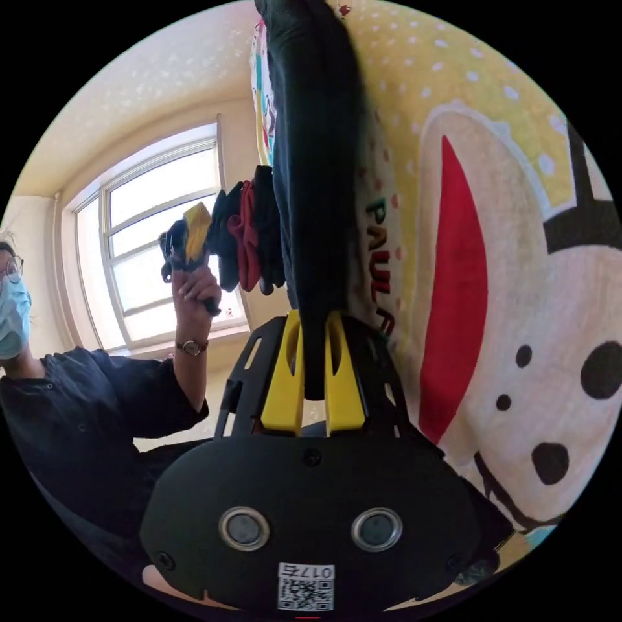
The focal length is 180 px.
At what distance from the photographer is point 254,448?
4.6 cm

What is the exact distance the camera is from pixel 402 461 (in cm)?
4.1

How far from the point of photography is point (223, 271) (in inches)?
19.10

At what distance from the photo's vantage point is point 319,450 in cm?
4.6

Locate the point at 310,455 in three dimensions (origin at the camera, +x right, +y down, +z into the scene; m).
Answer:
(0.000, 0.042, 0.047)

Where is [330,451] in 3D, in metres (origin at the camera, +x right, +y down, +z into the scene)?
(0.006, 0.040, 0.046)

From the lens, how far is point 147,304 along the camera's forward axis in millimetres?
1311

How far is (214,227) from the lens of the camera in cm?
43.1

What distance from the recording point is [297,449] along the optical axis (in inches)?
1.82

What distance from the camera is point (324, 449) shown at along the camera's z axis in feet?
0.152

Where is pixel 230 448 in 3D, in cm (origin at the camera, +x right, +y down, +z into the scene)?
(-2.5, 4.0, 4.5)

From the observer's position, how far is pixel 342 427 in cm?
5.9
